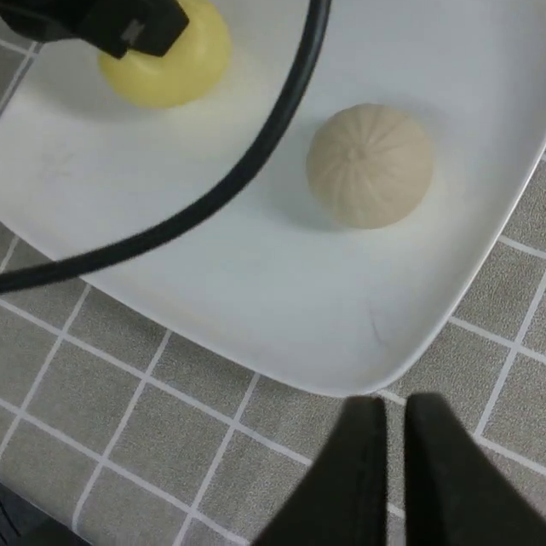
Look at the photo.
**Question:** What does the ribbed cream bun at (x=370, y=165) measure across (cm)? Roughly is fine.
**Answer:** About 5 centimetres

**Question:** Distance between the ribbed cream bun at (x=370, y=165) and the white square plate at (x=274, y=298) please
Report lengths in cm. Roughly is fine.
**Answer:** About 8 centimetres

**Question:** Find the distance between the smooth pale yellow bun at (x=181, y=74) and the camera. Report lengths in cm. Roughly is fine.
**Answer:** About 34 centimetres

